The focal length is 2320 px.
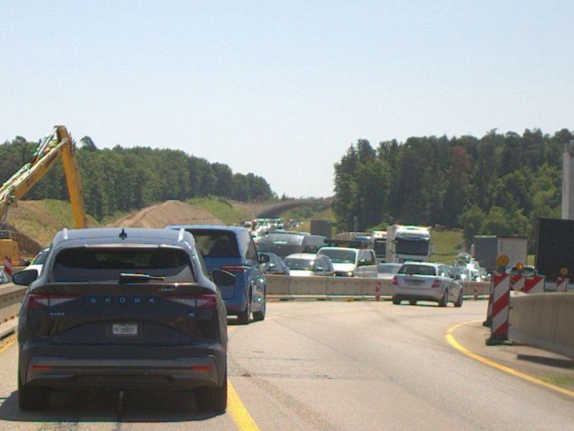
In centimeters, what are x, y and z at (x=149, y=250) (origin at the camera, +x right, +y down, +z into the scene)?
(-112, 28, 1890)

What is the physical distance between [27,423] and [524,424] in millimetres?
4337

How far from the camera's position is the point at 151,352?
18615 mm

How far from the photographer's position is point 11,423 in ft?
61.4

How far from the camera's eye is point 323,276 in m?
75.3

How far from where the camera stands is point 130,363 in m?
18.7

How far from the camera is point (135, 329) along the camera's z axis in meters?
18.7

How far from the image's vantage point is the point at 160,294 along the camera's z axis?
18.7 m

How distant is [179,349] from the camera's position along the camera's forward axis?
18.8m

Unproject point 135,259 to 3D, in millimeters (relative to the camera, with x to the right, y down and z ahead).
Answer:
(-1242, 354, 18940)

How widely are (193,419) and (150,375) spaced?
0.92 metres

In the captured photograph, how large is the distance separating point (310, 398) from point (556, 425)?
3096mm

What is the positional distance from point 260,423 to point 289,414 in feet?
3.20

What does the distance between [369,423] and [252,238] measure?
24.2 m

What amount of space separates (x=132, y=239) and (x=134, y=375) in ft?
3.72

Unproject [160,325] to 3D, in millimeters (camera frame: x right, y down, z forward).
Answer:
(-1019, 882, 18757)

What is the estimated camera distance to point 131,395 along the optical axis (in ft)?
62.0

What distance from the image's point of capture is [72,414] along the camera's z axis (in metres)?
19.7
